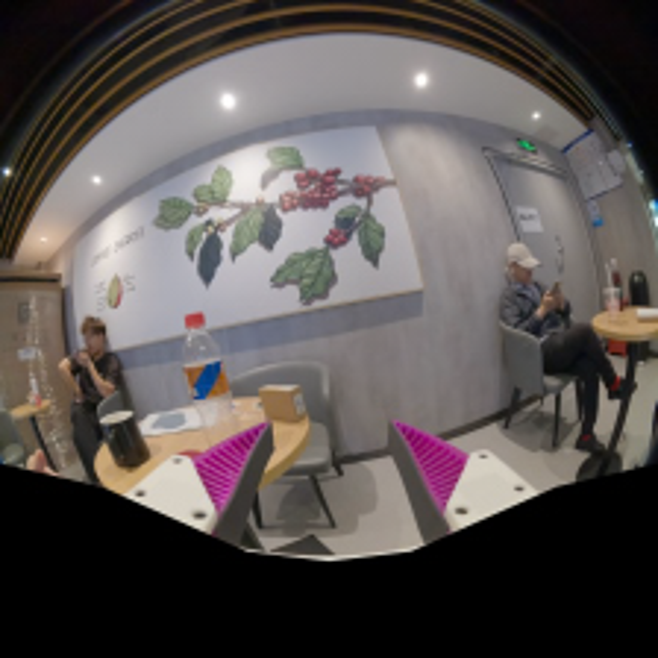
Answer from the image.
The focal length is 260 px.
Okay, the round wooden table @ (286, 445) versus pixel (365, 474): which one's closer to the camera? Looks like the round wooden table @ (286, 445).
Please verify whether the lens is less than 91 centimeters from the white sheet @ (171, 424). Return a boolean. true
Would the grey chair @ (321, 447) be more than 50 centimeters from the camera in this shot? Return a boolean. true
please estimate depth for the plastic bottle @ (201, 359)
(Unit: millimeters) It's roughly 325 millimeters from the lens.
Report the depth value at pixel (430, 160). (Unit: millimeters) It's about 1444 millimeters away.
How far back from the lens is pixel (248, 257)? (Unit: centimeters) That's 145.6 centimeters.
